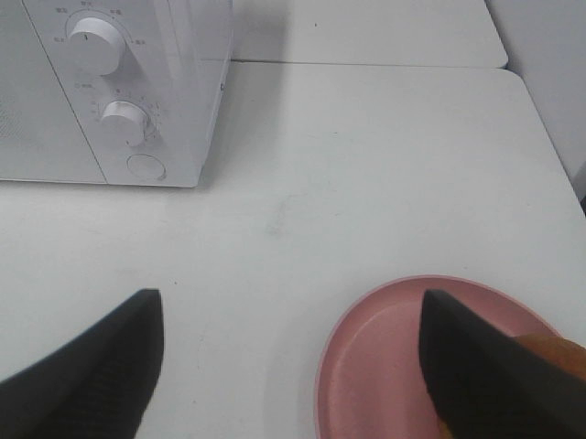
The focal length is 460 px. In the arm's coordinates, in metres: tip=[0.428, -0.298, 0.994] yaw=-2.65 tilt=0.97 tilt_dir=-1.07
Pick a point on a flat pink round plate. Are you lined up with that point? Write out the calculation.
Flat pink round plate: pixel (385, 367)
Where the gripper would land if it went straight down: below the picture
Offset right in the picture ≈ 0.079 m
Offset up in the picture ≈ 0.055 m
Picture right, in the arm's axes = (cos(yaw), sin(yaw)) = (cos(-2.65), sin(-2.65)) = (-0.882, -0.472)
Picture up, in the arm's axes = (-sin(yaw), cos(yaw)) = (0.472, -0.882)
Move = offset right × picture right + offset up × picture up = 0.079 × (-0.882, -0.472) + 0.055 × (0.472, -0.882) = (-0.044, -0.086) m
Target = tip + move = (0.428, -0.298) + (-0.044, -0.086) = (0.384, -0.384) m
Distance to move = √((-0.044)² + (-0.086)²) = 0.097 m
Lined up (within 0.02 m)? 0.097 ≥ 0.02, so no
